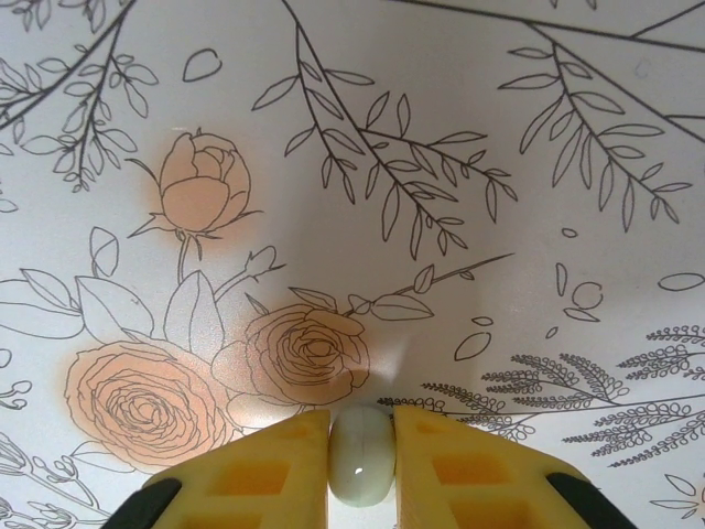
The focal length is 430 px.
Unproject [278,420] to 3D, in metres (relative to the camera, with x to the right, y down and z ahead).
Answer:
(-0.018, 0.036, 0.098)

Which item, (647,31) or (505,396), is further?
(505,396)

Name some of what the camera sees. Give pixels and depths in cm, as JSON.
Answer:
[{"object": "small rounded pale mint earbud", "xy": [360, 472], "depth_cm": 8.4}]

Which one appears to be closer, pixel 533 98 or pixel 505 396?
pixel 533 98

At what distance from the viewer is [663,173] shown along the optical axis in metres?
0.071

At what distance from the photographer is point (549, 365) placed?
0.289 feet

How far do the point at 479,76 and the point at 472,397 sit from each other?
0.064 meters

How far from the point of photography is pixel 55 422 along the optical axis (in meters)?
0.102

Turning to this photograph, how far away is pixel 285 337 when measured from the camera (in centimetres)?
8.8

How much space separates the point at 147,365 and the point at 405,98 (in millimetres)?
77

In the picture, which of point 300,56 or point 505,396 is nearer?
point 300,56

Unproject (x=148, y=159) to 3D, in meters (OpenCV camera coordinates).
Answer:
(-0.036, -0.018, 0.074)

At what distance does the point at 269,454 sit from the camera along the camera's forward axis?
7.1 centimetres

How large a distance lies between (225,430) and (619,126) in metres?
0.100

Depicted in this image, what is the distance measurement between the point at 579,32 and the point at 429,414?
7.0 centimetres

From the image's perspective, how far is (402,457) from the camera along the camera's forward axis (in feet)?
0.231

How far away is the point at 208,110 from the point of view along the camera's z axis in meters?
0.070

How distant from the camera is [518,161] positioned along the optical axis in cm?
7.1
